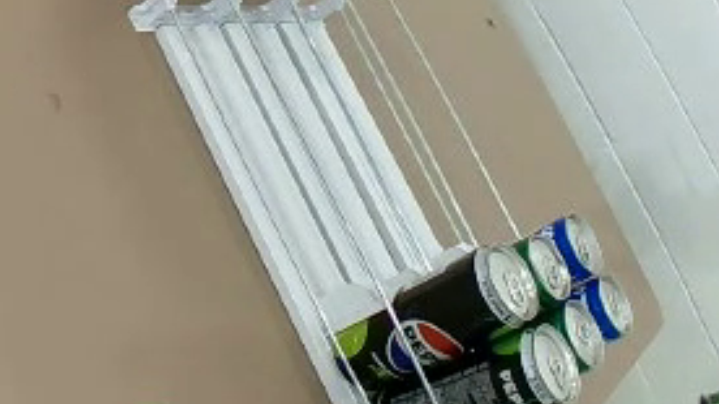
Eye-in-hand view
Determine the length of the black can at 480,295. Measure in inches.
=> Based on the photo, the length of the black can at 480,295 is estimated at 5.4 in.
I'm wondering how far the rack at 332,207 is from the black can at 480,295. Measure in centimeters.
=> The segment joining the black can at 480,295 and the rack at 332,207 has a length of 19.0 cm.
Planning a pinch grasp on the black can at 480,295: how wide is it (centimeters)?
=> The black can at 480,295 measures 5.3 cm across.
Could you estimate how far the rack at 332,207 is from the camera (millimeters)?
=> The rack at 332,207 lies at roughly 722 mm from the camera.
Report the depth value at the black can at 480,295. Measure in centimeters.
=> The black can at 480,295 sits 55.6 cm from the camera.
